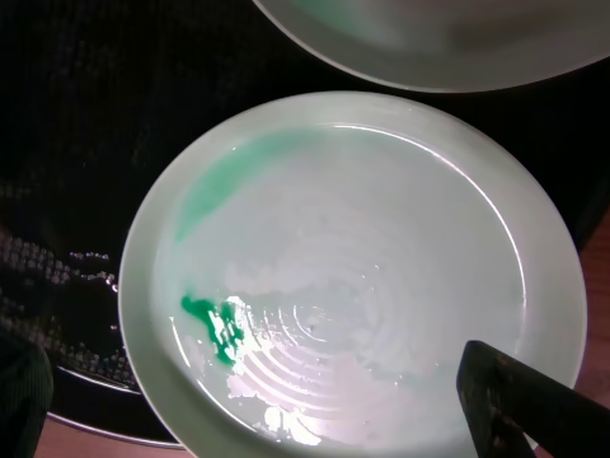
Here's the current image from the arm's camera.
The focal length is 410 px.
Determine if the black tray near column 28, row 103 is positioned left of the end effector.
Yes

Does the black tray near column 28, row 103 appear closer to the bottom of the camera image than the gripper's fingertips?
No.

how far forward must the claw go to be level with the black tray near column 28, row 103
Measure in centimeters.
It's 11.8 centimeters.

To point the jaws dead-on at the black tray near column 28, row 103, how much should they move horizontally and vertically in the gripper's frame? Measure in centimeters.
Go 9.9 centimeters to the left and 4.5 centimeters up.

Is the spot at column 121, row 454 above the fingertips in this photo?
No.

